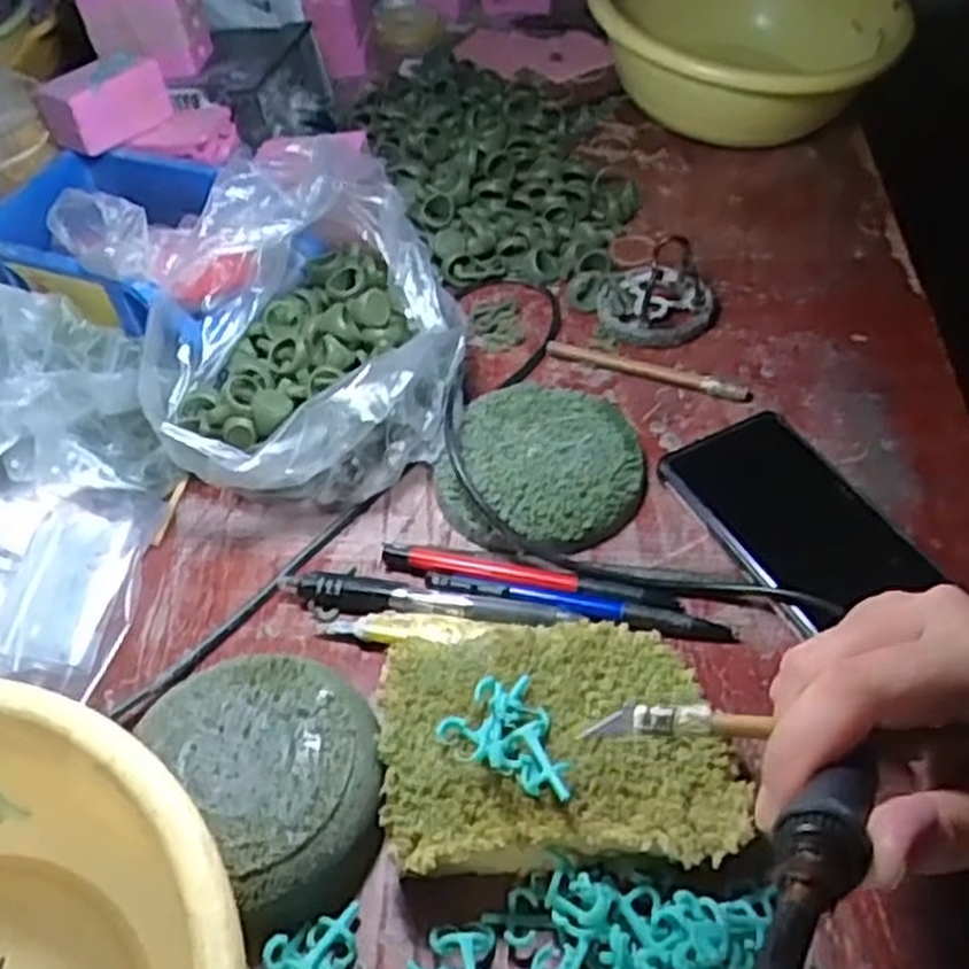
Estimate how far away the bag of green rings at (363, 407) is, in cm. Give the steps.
Edge pixels: (315, 136), (315, 505)
Real size ≈ 20.1 cm
Apparent size = 505 - 136 = 369 px
Focal length ≈ 920 px
Depth = focal length · real size / apparent size = 920 · 20.1 / 369 = 50.1 cm
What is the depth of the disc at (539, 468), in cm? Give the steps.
Edge pixels: (433, 468), (646, 468)
Real size ≈ 11.0 cm
Apparent size = 646 - 433 = 213 px
Depth = focal length · real size / apparent size = 920 · 11.0 / 213 = 47.5 cm
